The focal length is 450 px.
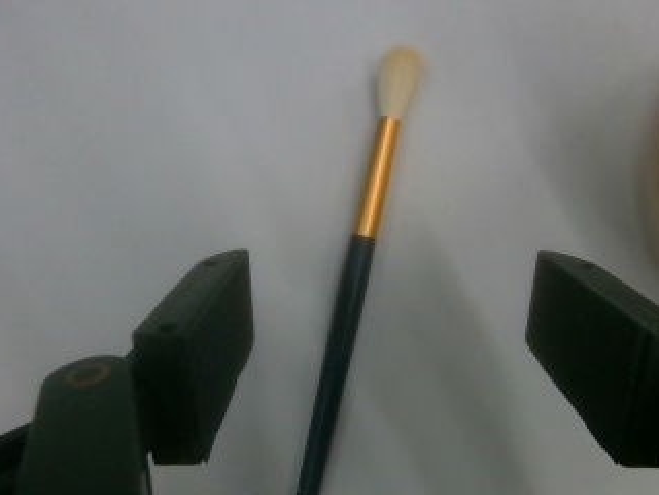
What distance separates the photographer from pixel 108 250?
137mm

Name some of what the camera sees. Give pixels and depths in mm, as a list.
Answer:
- thin brush (373, 194): 132 mm

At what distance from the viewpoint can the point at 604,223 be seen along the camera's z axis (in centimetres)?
13.9

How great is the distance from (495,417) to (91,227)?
0.446 ft

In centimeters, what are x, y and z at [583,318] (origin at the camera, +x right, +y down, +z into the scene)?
(4.6, 1.3, 7.9)

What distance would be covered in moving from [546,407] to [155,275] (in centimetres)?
12.7

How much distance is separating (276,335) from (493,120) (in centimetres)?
9.5

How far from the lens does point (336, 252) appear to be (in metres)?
0.14

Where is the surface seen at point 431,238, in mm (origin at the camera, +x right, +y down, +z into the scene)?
(32, -3, 138)

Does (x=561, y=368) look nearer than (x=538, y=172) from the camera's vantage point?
Yes

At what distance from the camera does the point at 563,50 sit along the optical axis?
141 millimetres

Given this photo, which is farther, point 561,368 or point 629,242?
point 629,242

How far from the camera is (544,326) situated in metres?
0.09

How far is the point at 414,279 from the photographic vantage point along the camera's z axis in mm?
138

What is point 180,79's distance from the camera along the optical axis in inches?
5.49

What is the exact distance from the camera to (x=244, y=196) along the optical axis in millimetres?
138

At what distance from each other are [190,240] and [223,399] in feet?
0.22
